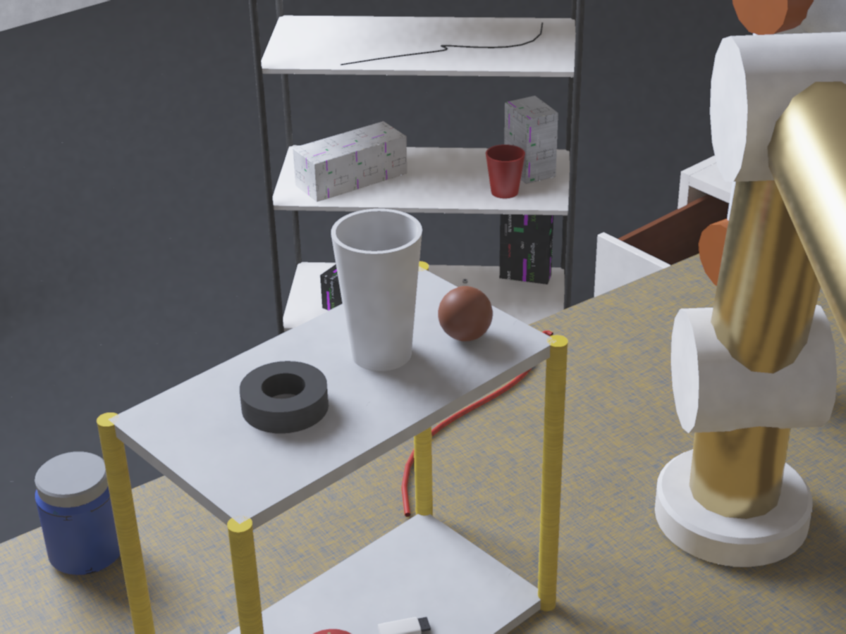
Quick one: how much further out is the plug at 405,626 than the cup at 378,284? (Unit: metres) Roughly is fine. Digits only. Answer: 0.2
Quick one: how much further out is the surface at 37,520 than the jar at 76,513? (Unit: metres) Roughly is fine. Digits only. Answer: 1.3
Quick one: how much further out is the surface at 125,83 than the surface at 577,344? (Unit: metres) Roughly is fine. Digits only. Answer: 2.6
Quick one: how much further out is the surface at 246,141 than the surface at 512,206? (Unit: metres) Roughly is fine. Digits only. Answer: 1.4
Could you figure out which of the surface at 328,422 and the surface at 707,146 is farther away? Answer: surface at 707,146
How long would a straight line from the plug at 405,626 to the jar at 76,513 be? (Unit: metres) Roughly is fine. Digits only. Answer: 0.3
